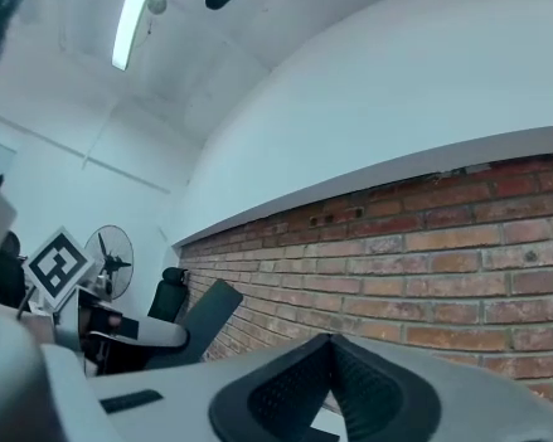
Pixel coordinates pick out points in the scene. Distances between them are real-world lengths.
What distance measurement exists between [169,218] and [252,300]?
7.550ft

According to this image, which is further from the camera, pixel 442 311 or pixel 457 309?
pixel 442 311

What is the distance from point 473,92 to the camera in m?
0.251

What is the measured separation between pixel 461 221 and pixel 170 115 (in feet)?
11.589

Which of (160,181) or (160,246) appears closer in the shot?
(160,246)

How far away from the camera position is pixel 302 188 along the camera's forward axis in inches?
24.02

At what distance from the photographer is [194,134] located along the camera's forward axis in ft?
9.810

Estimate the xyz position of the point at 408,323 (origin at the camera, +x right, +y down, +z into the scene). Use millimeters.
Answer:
(299, 240, 331)

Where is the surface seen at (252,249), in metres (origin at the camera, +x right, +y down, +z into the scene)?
(-0.127, 0.149, 1.006)

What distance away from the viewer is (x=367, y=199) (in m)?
0.555

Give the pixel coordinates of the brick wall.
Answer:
(518, 291)

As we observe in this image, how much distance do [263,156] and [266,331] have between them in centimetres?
80.1

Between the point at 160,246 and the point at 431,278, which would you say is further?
the point at 160,246

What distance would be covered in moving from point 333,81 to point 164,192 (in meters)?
2.681

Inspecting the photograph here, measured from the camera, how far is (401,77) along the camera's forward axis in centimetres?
44.2

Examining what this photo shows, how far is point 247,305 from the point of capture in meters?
0.878

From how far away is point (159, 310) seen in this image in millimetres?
1661

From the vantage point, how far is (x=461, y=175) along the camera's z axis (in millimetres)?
336
